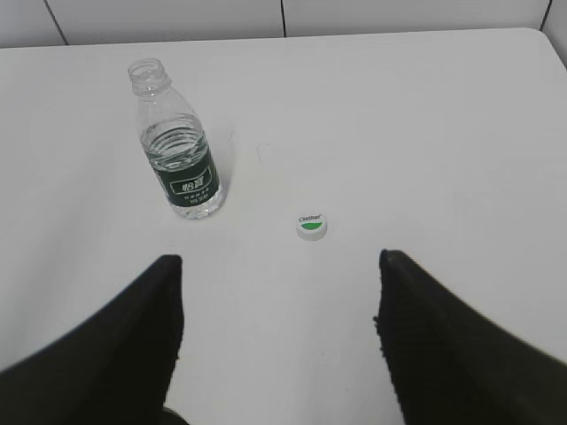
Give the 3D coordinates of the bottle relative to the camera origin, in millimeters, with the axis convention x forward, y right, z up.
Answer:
(393, -99, 49)
